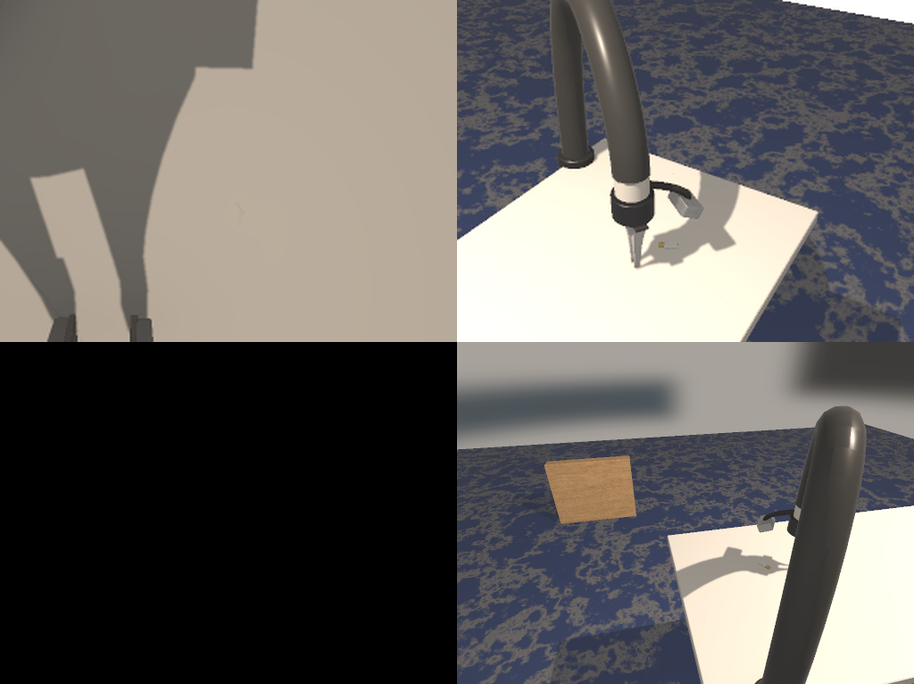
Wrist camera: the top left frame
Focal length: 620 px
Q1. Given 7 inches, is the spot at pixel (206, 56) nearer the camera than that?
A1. Yep

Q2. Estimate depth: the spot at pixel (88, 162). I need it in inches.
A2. Approx. 4.9 inches

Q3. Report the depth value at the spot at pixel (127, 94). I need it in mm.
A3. Approx. 119 millimeters

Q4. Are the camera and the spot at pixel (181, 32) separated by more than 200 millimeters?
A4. Nope

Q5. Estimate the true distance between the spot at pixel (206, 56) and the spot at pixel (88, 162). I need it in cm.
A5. Approx. 3.2 centimeters

